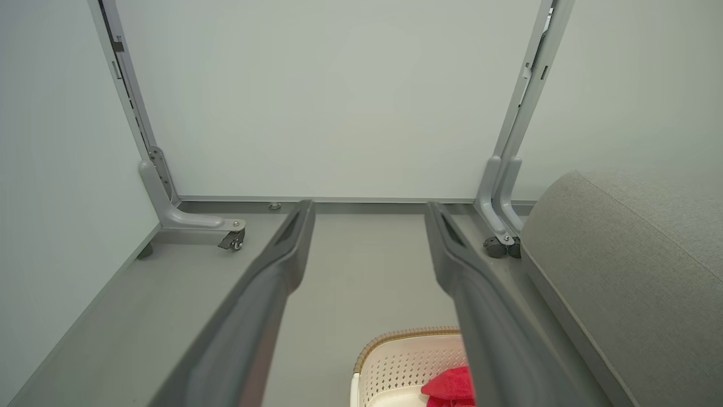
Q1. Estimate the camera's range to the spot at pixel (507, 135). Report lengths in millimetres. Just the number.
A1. 799

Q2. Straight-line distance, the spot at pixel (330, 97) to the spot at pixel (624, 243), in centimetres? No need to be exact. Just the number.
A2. 66

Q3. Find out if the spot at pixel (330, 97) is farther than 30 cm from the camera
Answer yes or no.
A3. yes

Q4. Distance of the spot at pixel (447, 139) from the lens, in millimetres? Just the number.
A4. 789

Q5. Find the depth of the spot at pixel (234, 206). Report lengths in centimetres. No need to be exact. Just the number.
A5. 90

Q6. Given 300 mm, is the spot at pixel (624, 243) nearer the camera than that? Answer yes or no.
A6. no

